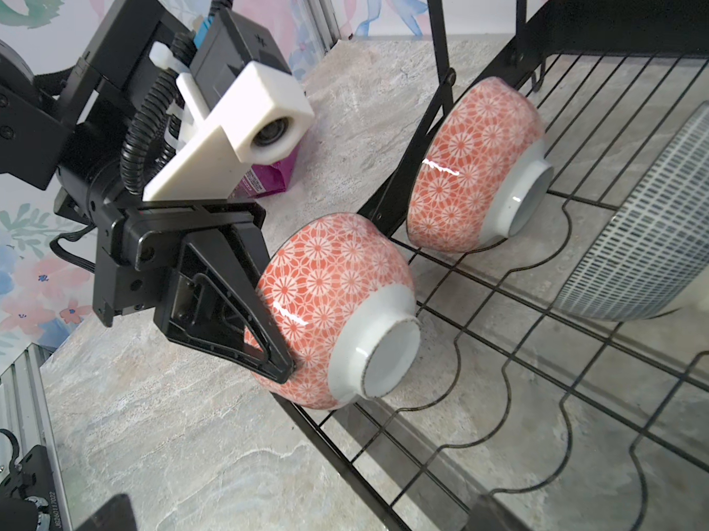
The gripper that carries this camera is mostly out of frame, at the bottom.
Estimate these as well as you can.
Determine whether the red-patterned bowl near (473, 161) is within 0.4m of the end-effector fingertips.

yes

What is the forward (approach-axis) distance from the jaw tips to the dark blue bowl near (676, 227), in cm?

9.9cm

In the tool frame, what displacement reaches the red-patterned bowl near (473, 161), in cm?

right 10.3cm / up 6.9cm / forward 17.6cm

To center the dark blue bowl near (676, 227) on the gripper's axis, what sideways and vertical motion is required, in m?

right 0.167m / up 0.049m

